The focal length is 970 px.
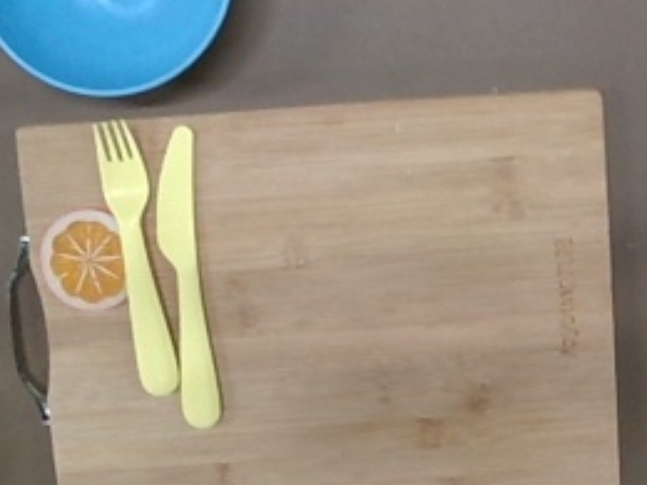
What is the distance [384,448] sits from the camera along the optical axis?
0.57 meters

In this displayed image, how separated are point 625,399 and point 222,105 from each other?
0.959 ft

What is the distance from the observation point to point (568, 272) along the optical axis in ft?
1.77

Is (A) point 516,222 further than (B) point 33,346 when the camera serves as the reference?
No

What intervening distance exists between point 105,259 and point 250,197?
0.290 ft

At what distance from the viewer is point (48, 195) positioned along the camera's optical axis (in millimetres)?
567

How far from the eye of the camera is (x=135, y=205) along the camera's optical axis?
559 millimetres

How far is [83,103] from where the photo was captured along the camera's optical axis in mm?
570

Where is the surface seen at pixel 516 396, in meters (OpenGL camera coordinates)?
(0.112, -0.089, -0.556)

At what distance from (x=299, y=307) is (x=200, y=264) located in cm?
6.1

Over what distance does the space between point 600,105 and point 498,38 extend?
0.228 feet

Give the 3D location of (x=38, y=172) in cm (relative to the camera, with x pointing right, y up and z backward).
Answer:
(-15.7, 4.0, -56.6)

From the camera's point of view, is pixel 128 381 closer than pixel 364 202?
No

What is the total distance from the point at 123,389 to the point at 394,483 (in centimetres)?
16.6

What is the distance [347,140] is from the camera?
54.2 cm

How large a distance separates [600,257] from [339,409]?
0.17 metres

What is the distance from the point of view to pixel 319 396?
1.874 ft

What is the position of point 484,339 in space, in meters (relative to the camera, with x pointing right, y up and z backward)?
(0.093, -0.055, -0.552)

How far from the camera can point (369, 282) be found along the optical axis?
55.5cm

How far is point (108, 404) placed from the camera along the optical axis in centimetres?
58.7
